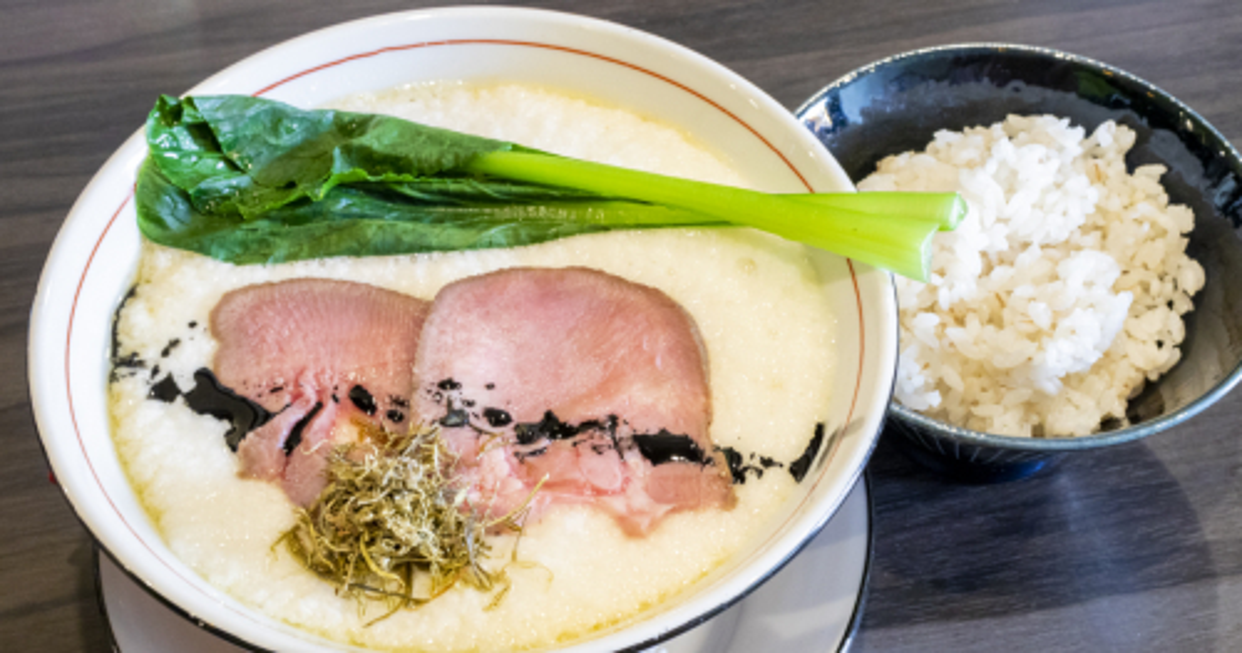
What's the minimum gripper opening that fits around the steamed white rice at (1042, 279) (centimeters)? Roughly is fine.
around 9 cm

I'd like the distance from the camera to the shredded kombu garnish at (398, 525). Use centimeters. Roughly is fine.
around 23 cm

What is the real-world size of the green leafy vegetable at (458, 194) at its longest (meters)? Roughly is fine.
around 0.20 m

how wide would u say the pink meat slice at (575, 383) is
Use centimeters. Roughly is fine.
around 8 cm

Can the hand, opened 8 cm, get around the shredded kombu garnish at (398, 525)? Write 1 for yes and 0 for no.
1

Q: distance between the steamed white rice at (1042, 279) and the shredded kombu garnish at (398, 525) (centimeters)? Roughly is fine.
around 20 cm

